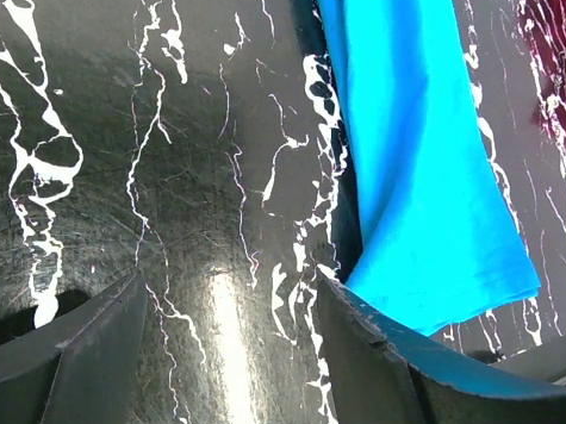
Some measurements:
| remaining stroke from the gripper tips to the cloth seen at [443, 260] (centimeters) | 8.6 |
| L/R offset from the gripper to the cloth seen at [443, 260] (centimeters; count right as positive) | +12.5 |
